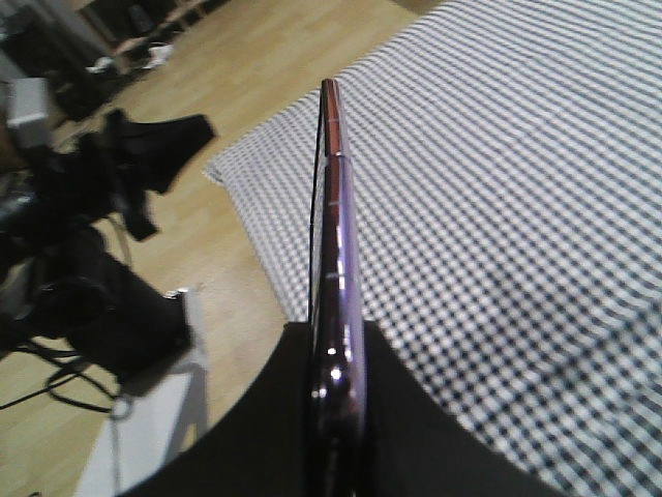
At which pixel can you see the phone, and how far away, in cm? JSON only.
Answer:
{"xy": [332, 238], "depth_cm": 12.1}

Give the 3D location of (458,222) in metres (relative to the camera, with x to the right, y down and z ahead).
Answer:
(0.210, -0.016, 0.840)

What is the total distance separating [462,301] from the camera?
0.74 meters

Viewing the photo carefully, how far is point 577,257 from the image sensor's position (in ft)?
2.35

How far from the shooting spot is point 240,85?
2.66 metres

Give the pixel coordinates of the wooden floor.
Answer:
(239, 63)

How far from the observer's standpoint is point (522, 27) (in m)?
1.12

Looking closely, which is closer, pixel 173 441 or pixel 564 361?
pixel 173 441

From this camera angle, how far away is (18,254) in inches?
17.11

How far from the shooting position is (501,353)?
0.67 meters

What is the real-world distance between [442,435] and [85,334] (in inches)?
19.12

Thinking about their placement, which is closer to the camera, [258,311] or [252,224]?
[252,224]

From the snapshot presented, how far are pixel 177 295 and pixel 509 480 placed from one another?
55.7 centimetres

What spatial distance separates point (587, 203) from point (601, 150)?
0.11 m

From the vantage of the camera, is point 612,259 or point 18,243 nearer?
point 18,243

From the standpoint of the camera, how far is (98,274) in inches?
18.34

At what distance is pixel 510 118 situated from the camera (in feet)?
3.13

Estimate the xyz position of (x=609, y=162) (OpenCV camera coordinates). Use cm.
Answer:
(43.1, -10.9, 79.8)

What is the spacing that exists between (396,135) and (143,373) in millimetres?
712
